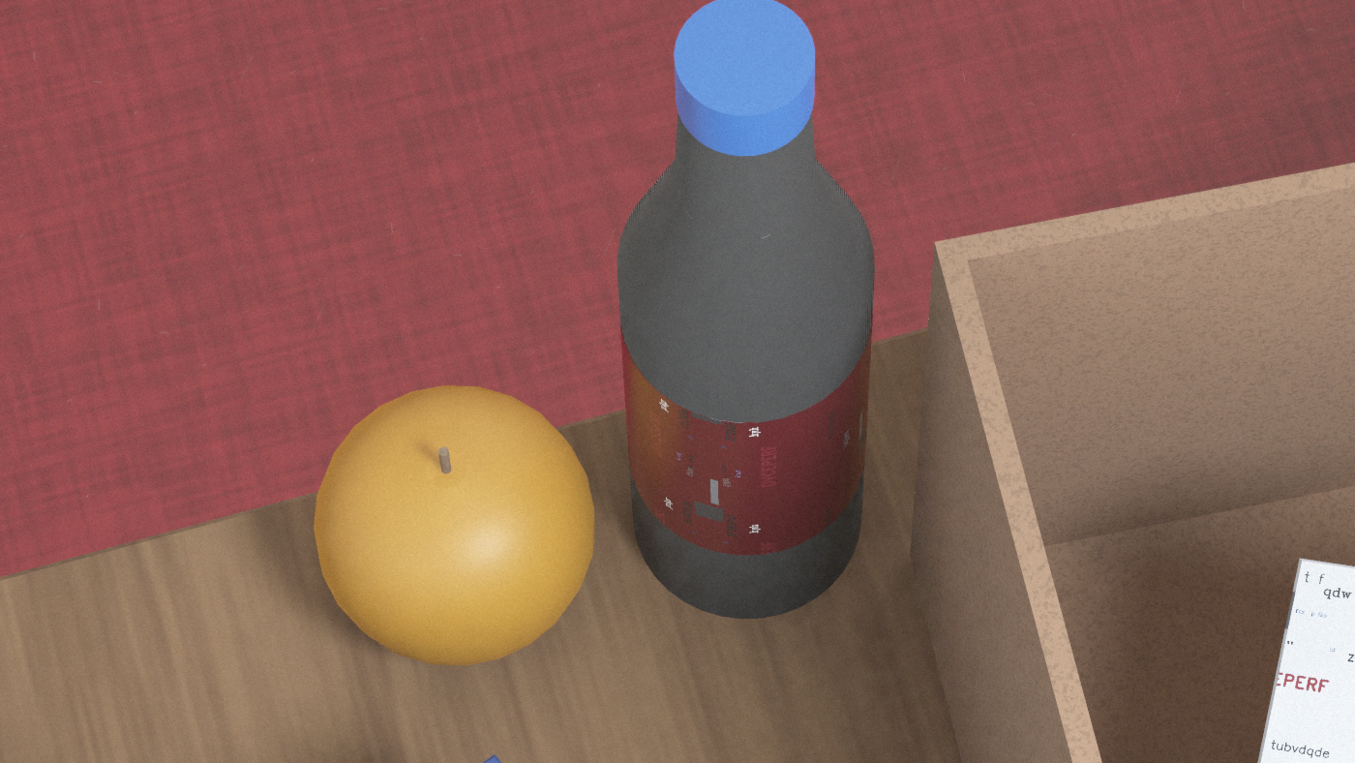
Camera-to-bottle at (746, 330) range in centimetres? Answer in a sentence.
From where the picture was taken, the bottle at (746, 330) is about 94.7 centimetres away.
Pixel (1187, 485) — depth in centimetres? Answer in a sentence.
From where the picture was taken, pixel (1187, 485) is about 106.9 centimetres away.
Pixel (1280, 558) — depth in centimetres? Answer in a sentence.
The camera sees pixel (1280, 558) at a depth of 108.3 centimetres.
What's the range from the camera to pixel (860, 241) in centimetres? Answer in a sentence.
In this image, the depth of pixel (860, 241) is roughly 96.2 centimetres.
What's the depth of pixel (427, 412) in this frame in centimetres? Answer in a sentence.
In camera coordinates, pixel (427, 412) has a depth of 104.1 centimetres.
